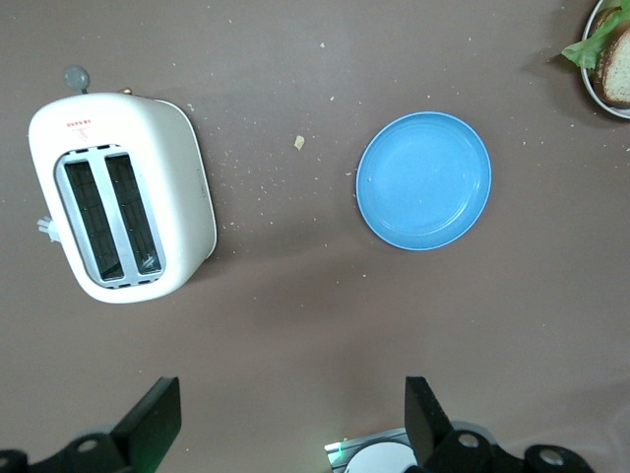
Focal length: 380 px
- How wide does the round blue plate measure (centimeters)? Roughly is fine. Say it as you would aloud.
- Twenty centimetres.
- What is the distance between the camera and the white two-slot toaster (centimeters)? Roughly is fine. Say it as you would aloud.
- Forty-one centimetres.
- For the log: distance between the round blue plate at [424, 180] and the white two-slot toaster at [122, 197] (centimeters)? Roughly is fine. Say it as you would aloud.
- Forty centimetres.
